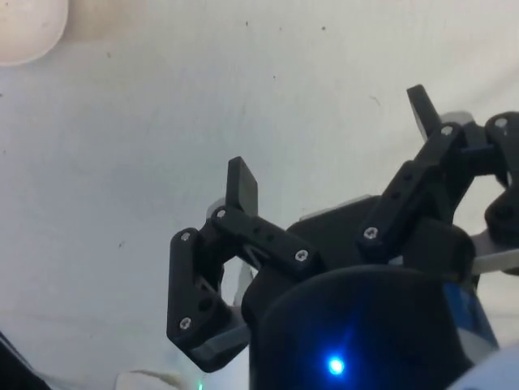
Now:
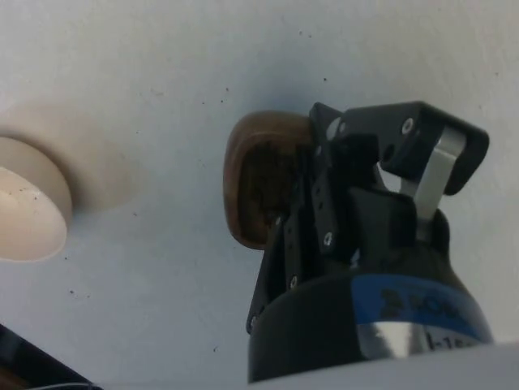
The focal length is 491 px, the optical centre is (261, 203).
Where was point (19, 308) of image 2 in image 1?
out of view
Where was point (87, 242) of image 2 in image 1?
[39, 80]
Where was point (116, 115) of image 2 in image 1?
out of view
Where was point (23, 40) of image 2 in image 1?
out of view
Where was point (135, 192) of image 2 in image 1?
[122, 31]
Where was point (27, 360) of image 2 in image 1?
out of view
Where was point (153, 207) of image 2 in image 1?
[134, 54]
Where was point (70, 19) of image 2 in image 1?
out of view
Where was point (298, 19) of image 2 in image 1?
out of view
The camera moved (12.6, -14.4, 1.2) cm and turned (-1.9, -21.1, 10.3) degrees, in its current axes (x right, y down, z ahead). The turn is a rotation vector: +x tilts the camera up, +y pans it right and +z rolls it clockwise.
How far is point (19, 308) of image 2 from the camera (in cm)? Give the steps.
In image 1: out of view, so can't triangulate
Depth: about 59.0 cm
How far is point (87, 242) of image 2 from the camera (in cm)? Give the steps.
In image 1: (39, 80)
Lens distortion: small
With the camera's turn undone = (39, 80) rotated by (1.9, 21.1, -10.3) degrees = (214, 98)
Parallax in y = 98 - 242 = -144 px
Pixels from centre = 98 - 203 = -105 px
Depth = (focal length * move down - pixels from centre * move ahead) / parallax = (491 * (-14.4) - (-105) * 1.2) / (-144) = (-7070.4 - (-126)) / (-144) = -6944.4 / (-144) = 48.2 cm
